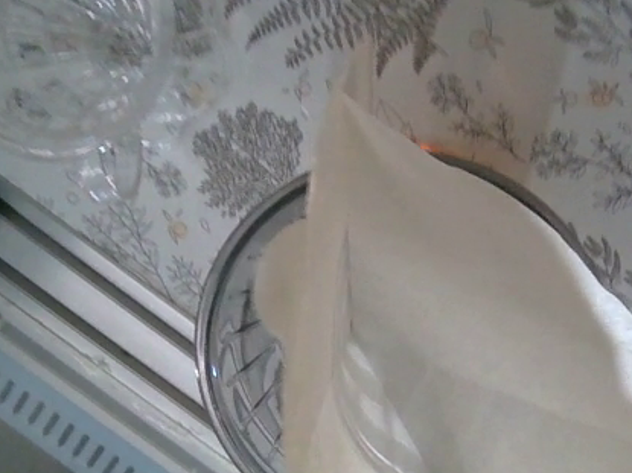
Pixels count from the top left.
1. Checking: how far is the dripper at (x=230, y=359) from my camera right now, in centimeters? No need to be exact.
16 cm, roughly.
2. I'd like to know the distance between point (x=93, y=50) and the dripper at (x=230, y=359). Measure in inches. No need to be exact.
Roughly 9 in.
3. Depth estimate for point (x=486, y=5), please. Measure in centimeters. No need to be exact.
It's 28 cm away.
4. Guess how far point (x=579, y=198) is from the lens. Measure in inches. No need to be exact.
Roughly 11 in.
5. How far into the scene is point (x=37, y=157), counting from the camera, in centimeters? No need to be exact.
Approximately 34 cm.
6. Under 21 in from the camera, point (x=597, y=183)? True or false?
True.
